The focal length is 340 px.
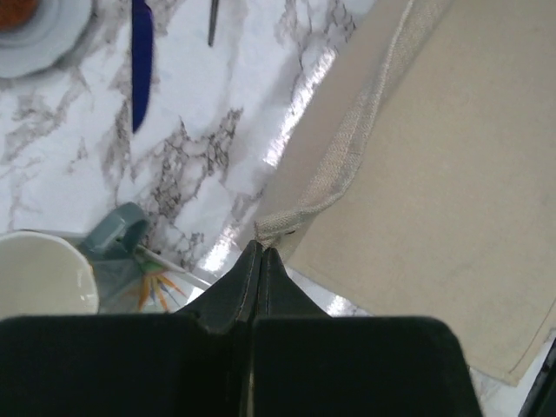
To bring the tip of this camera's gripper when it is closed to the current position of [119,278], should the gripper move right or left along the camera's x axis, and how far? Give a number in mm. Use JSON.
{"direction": "left", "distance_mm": 104}

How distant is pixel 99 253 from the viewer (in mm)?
211

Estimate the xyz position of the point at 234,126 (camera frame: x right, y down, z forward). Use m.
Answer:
(-0.042, -0.081, 0.318)

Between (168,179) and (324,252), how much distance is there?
0.159 meters

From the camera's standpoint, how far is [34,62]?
29.2cm

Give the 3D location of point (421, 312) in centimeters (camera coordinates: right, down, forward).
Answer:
(13.5, 9.5, 32.3)

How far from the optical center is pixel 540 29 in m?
0.333

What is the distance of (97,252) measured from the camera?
21.0cm

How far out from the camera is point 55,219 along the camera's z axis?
30.4cm

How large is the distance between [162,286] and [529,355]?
35.8cm

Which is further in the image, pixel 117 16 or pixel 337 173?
pixel 117 16

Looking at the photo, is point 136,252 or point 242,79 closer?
point 136,252

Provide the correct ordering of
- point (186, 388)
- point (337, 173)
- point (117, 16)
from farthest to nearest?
point (117, 16) → point (337, 173) → point (186, 388)

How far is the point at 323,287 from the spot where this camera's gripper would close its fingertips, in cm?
18.3

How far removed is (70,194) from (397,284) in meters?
0.313

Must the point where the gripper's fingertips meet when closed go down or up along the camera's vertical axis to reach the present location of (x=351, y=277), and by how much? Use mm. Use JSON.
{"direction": "down", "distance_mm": 42}

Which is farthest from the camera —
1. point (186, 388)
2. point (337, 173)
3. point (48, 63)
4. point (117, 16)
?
point (117, 16)

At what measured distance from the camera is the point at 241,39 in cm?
32.1

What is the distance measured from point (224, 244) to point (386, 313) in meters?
0.165

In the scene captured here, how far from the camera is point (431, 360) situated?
0.100ft

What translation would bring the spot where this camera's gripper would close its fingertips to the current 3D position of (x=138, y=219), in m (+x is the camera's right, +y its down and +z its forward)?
(-0.086, -0.014, 0.072)

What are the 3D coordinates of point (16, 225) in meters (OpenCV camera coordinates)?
(-0.237, 0.011, 0.302)

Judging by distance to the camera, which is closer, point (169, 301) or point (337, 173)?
point (337, 173)

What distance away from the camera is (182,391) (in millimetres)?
39

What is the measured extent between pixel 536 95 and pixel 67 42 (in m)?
0.443

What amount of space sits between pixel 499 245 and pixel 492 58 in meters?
0.183

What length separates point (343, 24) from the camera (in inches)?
12.91
